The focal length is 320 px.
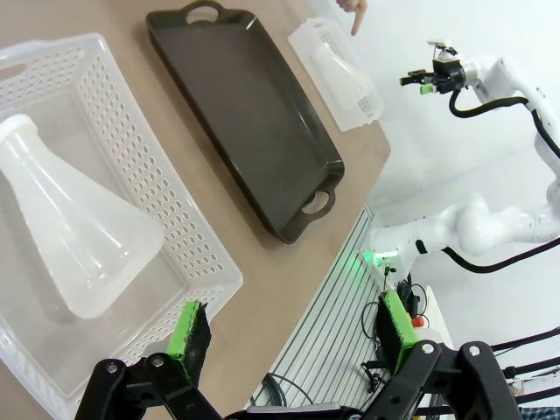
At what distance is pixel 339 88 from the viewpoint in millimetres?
685

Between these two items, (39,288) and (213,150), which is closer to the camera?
(39,288)

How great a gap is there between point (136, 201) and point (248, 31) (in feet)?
1.43

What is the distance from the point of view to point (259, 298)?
407 millimetres

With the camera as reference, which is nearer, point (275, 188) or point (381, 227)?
point (275, 188)

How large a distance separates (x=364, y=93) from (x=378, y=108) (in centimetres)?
10.7

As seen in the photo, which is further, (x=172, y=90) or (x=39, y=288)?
(x=172, y=90)

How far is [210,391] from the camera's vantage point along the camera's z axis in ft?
1.02

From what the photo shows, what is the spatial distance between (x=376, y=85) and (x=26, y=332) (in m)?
1.66

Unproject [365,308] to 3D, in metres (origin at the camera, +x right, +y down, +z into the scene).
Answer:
(0.255, 0.282, 0.889)

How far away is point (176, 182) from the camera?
0.27 meters

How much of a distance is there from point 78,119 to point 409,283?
3.892 feet

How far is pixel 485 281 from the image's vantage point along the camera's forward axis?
152.2cm

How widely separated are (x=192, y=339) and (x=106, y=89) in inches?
10.17

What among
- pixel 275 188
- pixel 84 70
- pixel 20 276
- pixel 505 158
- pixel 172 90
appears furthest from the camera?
pixel 505 158

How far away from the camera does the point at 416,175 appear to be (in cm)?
164.2

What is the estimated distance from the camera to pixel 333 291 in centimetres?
78.9

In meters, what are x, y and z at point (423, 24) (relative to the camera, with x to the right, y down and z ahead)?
(0.680, -0.896, 1.201)

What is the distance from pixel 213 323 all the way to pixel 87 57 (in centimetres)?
31.8

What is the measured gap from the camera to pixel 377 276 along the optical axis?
0.98 meters

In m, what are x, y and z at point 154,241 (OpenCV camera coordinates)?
(-0.097, 0.022, 0.232)

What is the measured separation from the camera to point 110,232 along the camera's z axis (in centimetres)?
20.9

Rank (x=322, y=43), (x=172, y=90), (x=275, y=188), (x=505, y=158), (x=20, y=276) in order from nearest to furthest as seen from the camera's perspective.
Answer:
(x=20, y=276), (x=172, y=90), (x=275, y=188), (x=322, y=43), (x=505, y=158)
